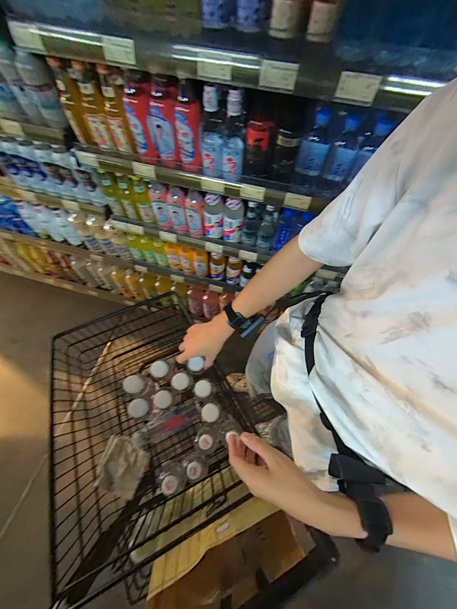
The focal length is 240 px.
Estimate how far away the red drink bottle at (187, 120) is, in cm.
60.5
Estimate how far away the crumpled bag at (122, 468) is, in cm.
65.2
